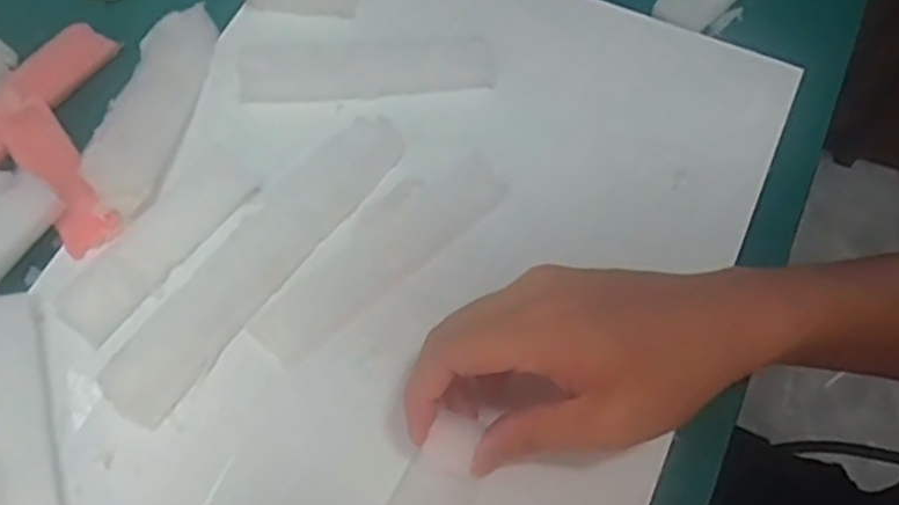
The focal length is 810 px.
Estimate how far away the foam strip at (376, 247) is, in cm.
39.6
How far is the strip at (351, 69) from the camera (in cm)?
42.7
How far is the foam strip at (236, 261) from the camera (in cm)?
38.6
